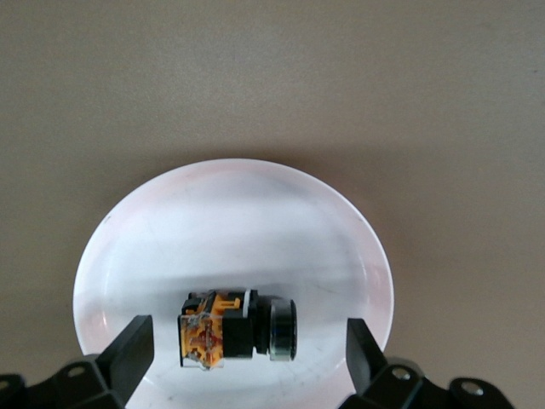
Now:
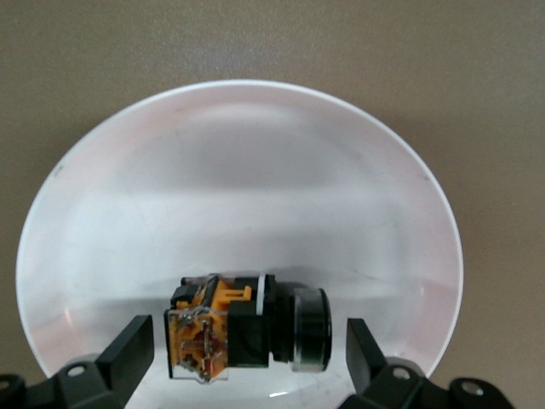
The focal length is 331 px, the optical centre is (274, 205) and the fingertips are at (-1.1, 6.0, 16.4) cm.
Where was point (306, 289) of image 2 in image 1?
[280, 300]
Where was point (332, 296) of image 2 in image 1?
[301, 305]
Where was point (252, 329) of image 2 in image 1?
[240, 328]
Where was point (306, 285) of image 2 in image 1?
[281, 296]
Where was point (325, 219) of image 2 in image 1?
[294, 248]
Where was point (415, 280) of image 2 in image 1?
[363, 292]
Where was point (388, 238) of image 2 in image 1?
[341, 261]
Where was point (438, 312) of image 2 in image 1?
[379, 315]
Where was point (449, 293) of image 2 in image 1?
[386, 301]
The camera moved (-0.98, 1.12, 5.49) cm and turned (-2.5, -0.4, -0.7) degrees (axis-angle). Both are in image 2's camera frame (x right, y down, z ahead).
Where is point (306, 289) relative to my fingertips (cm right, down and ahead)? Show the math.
Same point in image 1: (280, 300)
Lens distortion: small
With the camera's turn undone = (280, 300) rotated by (2.5, 0.4, 0.7) degrees = (281, 285)
Parallax in x = 281 - 306 = -25 px
Pixels from centre = 281 - 274 = 7 px
Depth = (focal length × move right - pixels from centre × move ahead) / parallax = (331 × (-0.98) - 7 × 5.49) / (-25) = (-324.38 - 38.43) / (-25) = -362.81 / (-25) = 14.5 cm
Right of the camera = (x - centre x) × depth / focal length = (306 - 274) × 14.5 / 331 = 1.4 cm
Down from the camera = (y - centre y) × depth / focal length = (289 - 205) × 14.5 / 331 = 3.7 cm
From the fingertips = (right, down, depth) - fingertips = (1.4, 3.7, 14.5) - (-1.1, 6.0, 16.4) = (2.5, -2.3, -1.9) cm
Between the fingers? no
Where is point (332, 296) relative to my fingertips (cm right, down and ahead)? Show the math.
Same point in image 1: (301, 305)
Lens distortion: small
With the camera's turn undone = (301, 305) rotated by (2.5, 0.4, 0.7) degrees = (302, 290)
Parallax in x = 302 - 332 = -30 px
Pixels from centre = 302 - 274 = 28 px
Depth = (focal length × move right - pixels from centre × move ahead) / parallax = (331 × (-0.98) - 28 × 5.49) / (-30) = (-324.38 - 153.72) / (-30) = -478.1 / (-30) = 15.9 cm
Right of the camera = (x - centre x) × depth / focal length = (332 - 274) × 15.9 / 331 = 2.8 cm
Down from the camera = (y - centre y) × depth / focal length = (296 - 205) × 15.9 / 331 = 4.4 cm
From the fingertips = (right, down, depth) - fingertips = (2.8, 4.4, 15.9) - (-1.1, 6.0, 16.4) = (3.9, -1.6, -0.5) cm
Between the fingers? maybe
